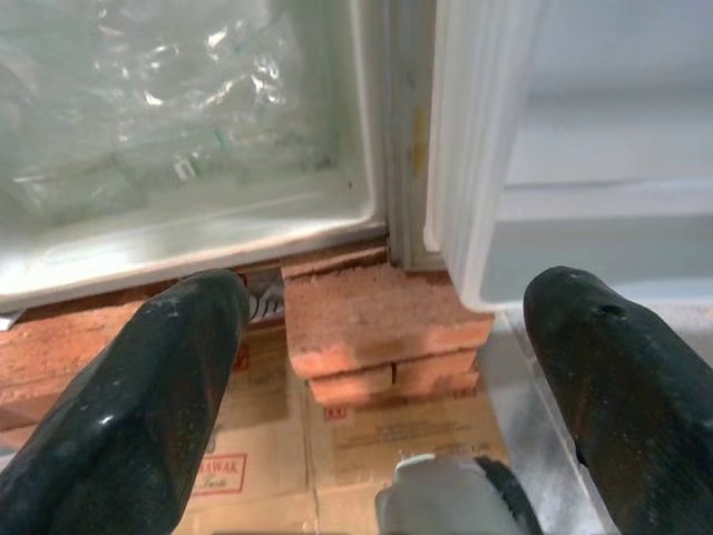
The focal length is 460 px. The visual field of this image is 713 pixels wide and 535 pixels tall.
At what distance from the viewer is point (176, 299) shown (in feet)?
0.243

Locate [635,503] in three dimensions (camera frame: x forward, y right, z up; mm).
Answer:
(65, 40, -34)

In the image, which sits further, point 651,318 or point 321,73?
point 321,73

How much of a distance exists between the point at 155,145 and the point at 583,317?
1.505 ft

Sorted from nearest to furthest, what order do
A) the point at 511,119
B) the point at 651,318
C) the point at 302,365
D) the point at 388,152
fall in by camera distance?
1. the point at 651,318
2. the point at 511,119
3. the point at 388,152
4. the point at 302,365

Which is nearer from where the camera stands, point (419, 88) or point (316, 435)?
point (419, 88)

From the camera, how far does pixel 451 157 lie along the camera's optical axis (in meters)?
0.297

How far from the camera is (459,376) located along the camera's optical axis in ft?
1.805

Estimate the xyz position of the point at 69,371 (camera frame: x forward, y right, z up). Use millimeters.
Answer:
(446, -285, -103)

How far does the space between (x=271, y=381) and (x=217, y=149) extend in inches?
12.86

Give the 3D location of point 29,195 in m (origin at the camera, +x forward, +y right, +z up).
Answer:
(0.468, -0.340, 0.073)

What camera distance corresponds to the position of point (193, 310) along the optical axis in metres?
0.073

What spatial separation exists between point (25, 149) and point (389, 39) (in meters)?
0.371

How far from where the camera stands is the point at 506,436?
0.570m

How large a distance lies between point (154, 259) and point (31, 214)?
0.150 metres

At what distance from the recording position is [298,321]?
1.482 feet

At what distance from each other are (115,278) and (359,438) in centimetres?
34.4

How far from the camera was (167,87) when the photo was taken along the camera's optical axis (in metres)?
0.402

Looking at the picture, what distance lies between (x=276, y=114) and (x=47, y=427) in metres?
0.419

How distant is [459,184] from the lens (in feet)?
0.982

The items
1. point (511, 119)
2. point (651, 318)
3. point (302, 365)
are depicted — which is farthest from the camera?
point (302, 365)

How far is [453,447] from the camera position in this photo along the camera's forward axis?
0.565 meters
